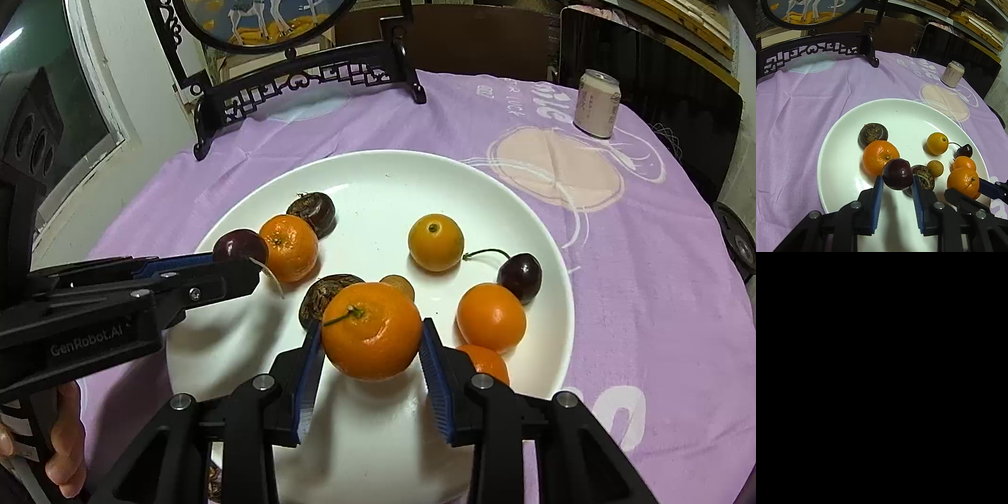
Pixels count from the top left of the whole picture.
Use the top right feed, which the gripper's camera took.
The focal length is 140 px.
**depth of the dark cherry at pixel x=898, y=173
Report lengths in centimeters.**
11.0 centimeters

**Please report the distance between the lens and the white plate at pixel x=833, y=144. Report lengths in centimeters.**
15.8 centimeters

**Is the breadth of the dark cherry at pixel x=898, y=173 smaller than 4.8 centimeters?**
yes

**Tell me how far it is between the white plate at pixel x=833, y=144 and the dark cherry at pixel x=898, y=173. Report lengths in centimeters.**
9.5 centimeters

